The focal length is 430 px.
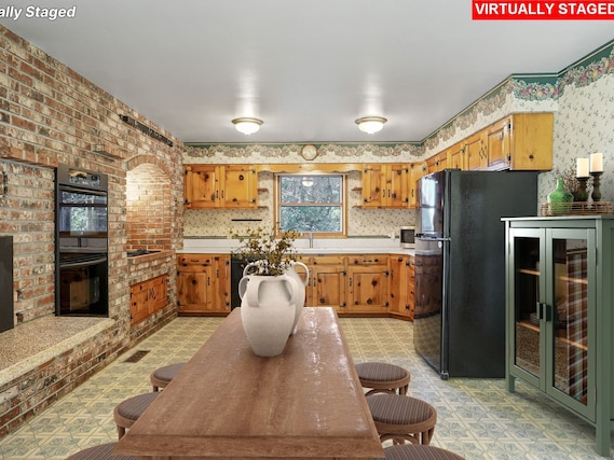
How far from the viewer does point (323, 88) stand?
389cm

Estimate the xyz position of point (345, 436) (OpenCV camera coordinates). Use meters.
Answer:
(0.09, 0.51, 1.05)

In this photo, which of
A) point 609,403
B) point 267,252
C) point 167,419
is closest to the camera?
point 167,419

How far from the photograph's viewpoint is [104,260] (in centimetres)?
379

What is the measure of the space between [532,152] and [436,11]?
1716 mm

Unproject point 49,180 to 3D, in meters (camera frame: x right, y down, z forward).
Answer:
(-1.85, -0.36, 3.05)

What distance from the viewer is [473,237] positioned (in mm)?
3602

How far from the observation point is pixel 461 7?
8.13 ft

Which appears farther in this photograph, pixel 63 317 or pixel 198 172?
pixel 198 172

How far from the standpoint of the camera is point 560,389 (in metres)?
2.74

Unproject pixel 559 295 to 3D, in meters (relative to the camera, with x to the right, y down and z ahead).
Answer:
(1.60, 0.42, 2.78)

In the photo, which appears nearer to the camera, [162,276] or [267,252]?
[267,252]

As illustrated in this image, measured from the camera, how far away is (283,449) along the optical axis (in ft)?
3.39

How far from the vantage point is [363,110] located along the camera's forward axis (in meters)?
4.64

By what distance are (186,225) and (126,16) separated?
14.3 feet

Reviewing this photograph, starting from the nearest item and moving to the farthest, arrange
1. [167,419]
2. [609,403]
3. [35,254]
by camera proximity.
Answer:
1. [167,419]
2. [609,403]
3. [35,254]

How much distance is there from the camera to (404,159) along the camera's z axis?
6431 millimetres

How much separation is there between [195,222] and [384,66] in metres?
4.18

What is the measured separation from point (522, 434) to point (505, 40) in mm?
2533

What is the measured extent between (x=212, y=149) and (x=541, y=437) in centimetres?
530

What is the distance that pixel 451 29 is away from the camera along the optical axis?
2752 millimetres

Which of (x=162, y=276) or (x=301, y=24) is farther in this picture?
(x=162, y=276)

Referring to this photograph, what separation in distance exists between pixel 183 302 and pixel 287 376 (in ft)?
15.8
